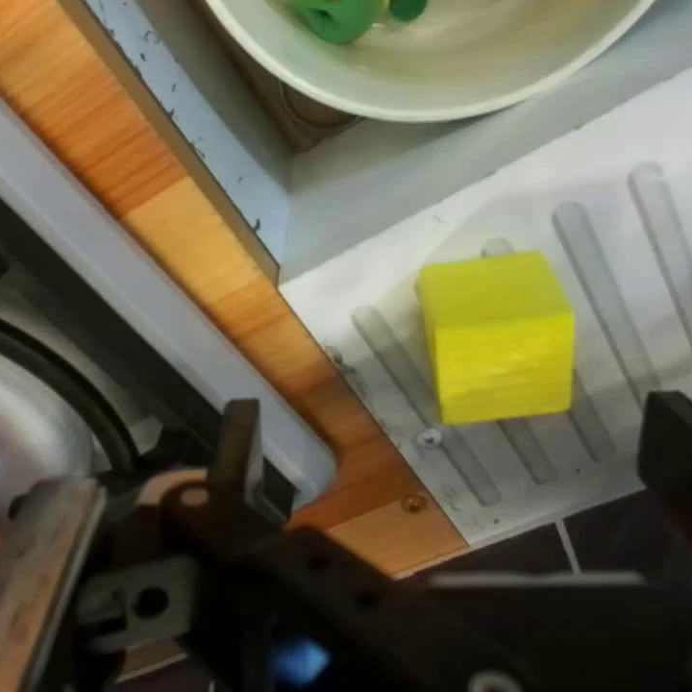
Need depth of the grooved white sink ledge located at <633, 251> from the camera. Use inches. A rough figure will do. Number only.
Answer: 7
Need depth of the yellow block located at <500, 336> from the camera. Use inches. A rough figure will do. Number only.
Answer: 6
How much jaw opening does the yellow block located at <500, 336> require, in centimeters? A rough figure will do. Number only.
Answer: 3
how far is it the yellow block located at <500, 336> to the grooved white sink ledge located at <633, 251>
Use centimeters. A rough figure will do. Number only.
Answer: 5
